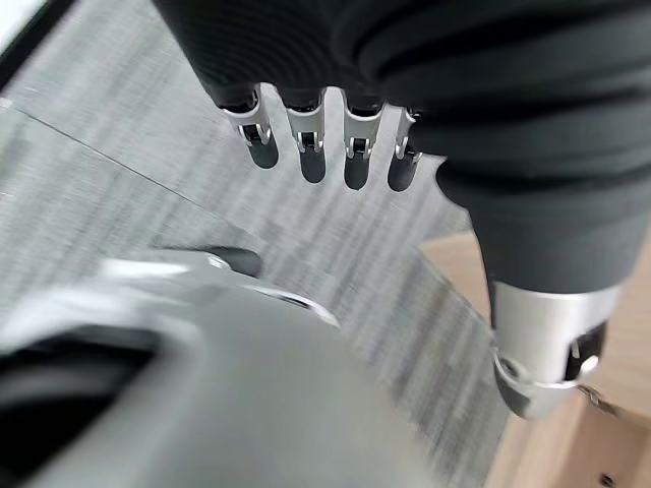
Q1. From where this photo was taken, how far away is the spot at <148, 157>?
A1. 55.8 cm.

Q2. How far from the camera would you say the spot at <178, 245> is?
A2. Maybe 56.2 cm.

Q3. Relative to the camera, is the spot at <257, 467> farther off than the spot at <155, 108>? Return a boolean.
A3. False

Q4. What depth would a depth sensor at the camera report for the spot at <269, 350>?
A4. 16.7 cm.

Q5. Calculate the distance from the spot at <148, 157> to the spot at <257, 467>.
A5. Approximately 59.3 cm.

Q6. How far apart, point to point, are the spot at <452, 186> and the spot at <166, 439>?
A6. They're about 12.1 cm apart.

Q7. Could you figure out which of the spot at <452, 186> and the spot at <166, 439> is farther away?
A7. Farther: the spot at <166, 439>

